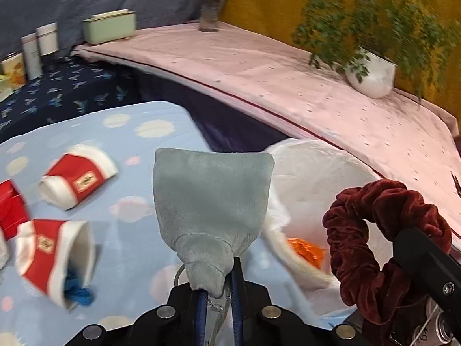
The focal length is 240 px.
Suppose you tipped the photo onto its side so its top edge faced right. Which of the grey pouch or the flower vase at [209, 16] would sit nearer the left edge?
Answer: the grey pouch
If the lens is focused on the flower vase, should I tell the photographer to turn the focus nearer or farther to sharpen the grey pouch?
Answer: nearer
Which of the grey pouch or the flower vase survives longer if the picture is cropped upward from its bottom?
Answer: the flower vase
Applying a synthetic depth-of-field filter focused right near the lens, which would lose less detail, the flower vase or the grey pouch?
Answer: the grey pouch
